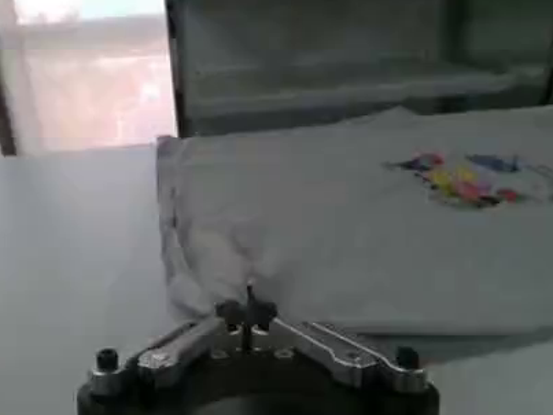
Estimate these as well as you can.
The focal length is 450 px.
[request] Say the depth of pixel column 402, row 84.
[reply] The camera is 126.1 centimeters from pixel column 402, row 84.
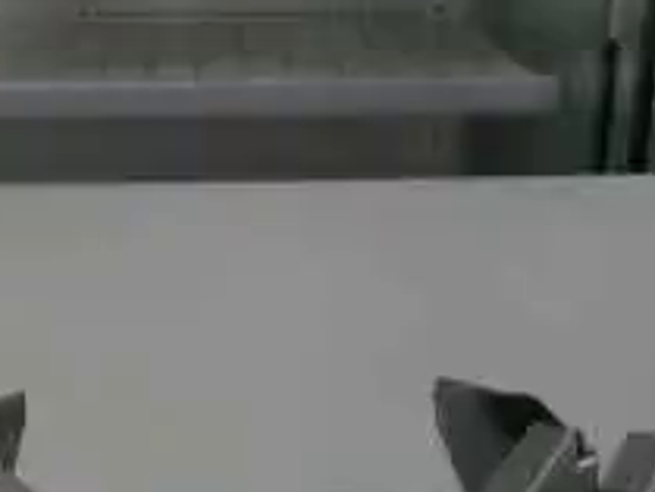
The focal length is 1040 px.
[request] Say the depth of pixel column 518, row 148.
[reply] The camera is 145.6 centimeters from pixel column 518, row 148.
